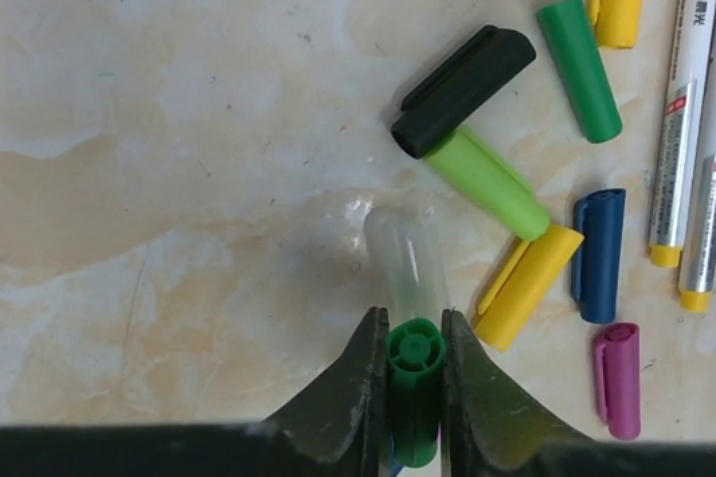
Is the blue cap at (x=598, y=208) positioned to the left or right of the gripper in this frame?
Right.
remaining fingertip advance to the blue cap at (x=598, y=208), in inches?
1.5in.
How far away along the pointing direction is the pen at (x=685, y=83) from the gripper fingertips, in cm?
7.2cm.
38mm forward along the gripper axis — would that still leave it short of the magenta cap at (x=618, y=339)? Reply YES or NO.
NO.
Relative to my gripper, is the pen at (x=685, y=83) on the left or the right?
Right.
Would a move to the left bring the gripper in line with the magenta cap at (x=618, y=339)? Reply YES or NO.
NO.
